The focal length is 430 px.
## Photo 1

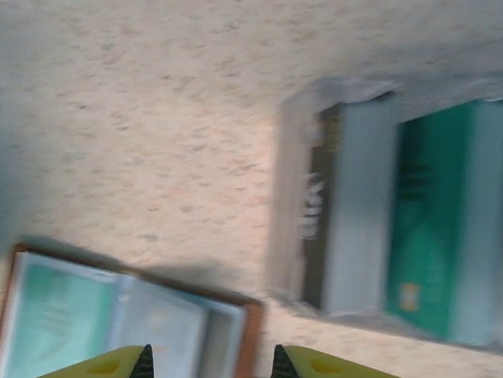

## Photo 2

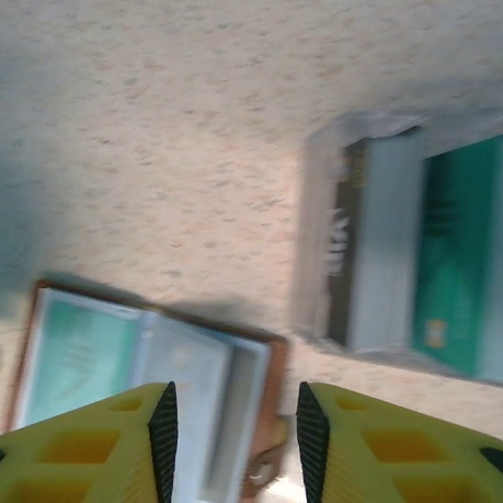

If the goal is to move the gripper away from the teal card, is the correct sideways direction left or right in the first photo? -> right
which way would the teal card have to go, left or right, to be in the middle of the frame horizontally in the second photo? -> right
